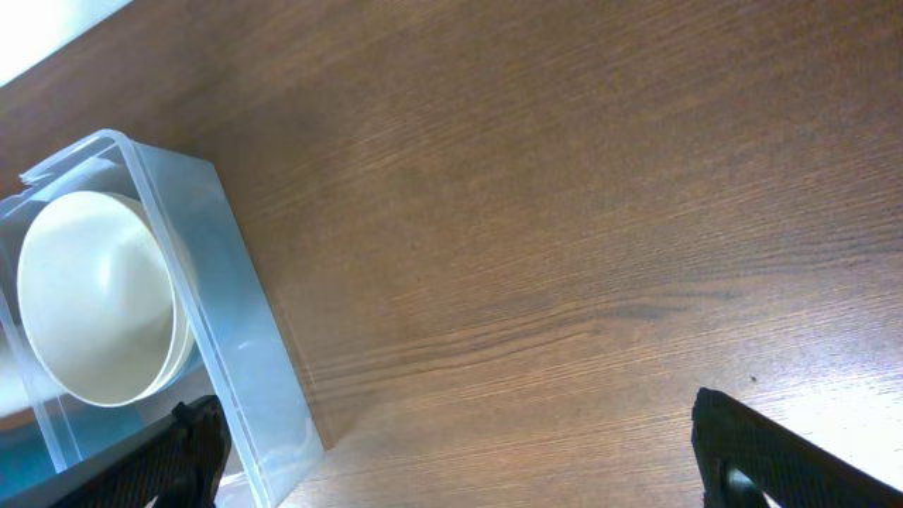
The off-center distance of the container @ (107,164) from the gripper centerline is 0.264 m left.
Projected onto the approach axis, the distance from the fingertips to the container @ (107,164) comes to 0.272 m.
